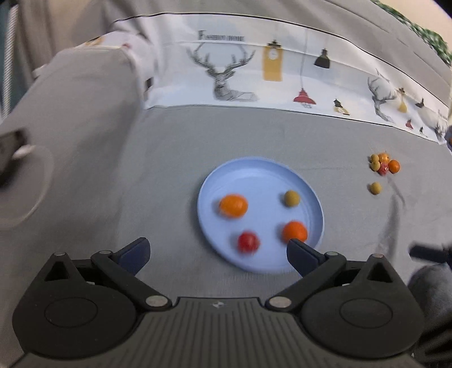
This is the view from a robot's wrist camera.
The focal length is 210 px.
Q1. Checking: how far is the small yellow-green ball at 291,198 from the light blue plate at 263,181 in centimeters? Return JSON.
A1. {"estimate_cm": 5.9}

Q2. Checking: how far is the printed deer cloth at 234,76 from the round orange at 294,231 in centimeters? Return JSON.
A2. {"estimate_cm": 46.7}

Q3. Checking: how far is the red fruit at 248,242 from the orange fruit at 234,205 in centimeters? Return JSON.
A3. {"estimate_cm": 5.7}

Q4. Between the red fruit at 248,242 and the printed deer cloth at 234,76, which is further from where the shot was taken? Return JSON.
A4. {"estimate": "printed deer cloth"}

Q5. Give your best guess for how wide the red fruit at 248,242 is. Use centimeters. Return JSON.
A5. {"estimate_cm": 3.1}

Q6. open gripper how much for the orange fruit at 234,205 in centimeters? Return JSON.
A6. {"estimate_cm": 4.2}

